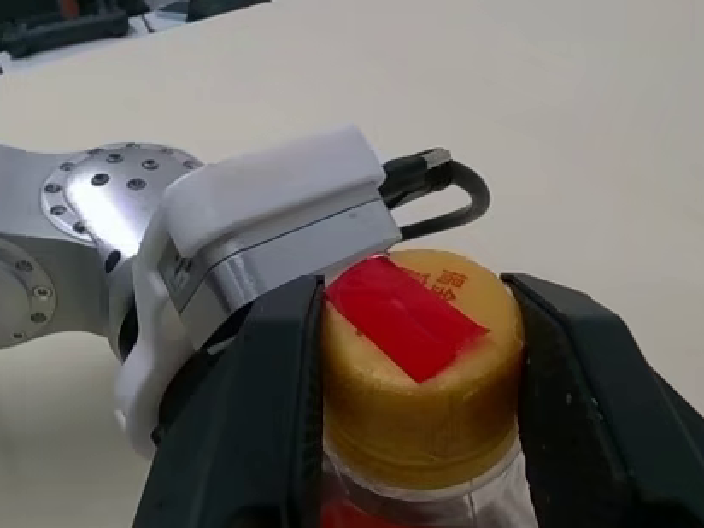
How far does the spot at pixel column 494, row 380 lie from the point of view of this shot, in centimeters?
Around 8.4 centimeters.
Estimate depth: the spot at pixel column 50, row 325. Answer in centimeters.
Looks like 22.0 centimeters.
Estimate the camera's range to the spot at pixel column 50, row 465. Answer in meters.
Roughly 0.277 meters.
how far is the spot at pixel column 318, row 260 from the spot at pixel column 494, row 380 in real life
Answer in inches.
I'd say 2.0 inches.
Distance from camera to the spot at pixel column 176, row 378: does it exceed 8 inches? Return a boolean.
False
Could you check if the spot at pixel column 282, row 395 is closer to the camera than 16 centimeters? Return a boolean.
True
